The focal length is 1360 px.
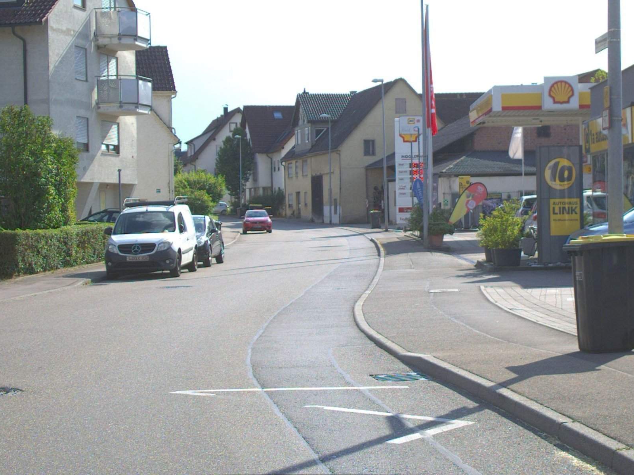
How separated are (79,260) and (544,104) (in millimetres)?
19335

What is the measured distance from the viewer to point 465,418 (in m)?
9.70

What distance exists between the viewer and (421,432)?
9.13m

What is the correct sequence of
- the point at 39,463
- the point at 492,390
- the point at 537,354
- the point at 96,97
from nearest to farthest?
the point at 39,463 < the point at 492,390 < the point at 537,354 < the point at 96,97

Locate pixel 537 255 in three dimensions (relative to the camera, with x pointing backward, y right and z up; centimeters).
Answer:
(-3149, 510, -40)

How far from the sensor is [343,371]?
12.5 metres

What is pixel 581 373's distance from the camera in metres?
11.0

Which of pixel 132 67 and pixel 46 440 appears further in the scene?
pixel 132 67

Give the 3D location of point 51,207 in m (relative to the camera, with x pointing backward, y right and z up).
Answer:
(-36.27, -7.09, 0.80)

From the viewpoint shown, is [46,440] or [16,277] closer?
[46,440]

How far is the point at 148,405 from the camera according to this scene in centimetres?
1040

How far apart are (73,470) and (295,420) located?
6.53 feet

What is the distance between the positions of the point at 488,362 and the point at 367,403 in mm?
1960

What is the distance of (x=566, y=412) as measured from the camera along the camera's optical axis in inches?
364

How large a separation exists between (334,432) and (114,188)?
50.2 meters

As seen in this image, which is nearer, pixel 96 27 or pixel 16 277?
pixel 16 277

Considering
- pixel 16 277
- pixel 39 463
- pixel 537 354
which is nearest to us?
pixel 39 463

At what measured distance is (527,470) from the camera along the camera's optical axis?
7.85 meters

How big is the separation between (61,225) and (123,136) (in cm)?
2035

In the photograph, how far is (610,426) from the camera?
339 inches

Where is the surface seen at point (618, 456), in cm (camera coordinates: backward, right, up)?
(-782, 173, -125)

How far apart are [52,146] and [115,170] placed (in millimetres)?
18678

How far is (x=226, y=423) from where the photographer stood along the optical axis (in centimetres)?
948
